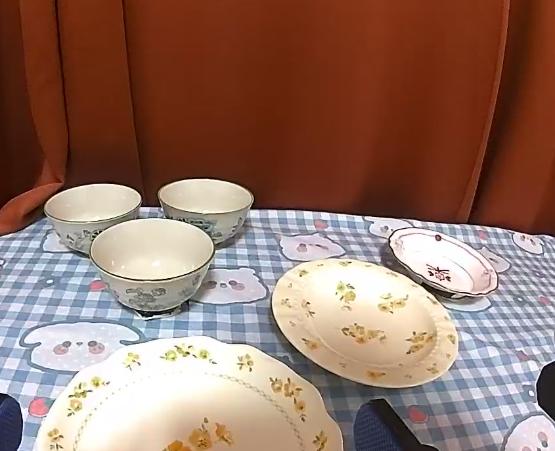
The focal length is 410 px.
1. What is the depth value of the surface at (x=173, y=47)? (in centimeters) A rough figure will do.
It's roughly 52 centimeters from the lens.
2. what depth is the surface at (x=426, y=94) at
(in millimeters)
The depth is 614 millimeters.
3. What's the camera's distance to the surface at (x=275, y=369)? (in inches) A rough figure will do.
Its depth is about 13 inches.
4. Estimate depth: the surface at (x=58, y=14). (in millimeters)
Approximately 442 millimeters.
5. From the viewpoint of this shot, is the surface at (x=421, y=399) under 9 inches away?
Nope
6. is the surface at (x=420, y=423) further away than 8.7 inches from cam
Yep
